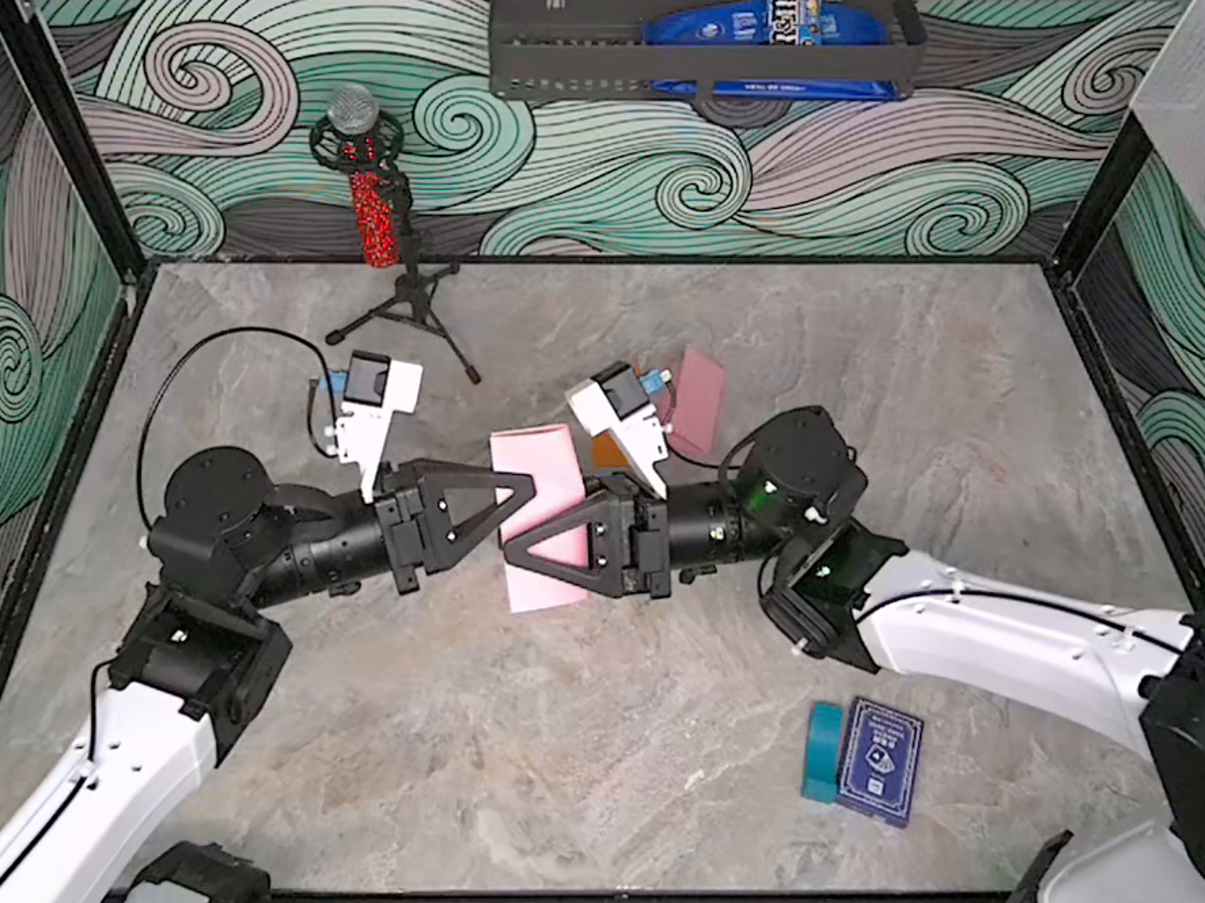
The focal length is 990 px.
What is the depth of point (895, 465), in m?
1.046
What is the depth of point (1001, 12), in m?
1.023
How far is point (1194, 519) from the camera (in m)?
1.043
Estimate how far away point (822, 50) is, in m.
0.908
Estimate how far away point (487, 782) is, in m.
0.840
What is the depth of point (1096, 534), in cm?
99.5
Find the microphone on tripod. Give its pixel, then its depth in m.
(353, 135), 1.016 m
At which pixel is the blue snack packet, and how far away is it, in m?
(794, 12), 0.917 m
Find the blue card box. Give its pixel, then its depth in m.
(885, 744), 0.839 m
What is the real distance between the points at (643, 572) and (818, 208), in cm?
72.3
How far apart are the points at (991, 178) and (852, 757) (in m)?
0.713
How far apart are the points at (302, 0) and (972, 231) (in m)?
0.850
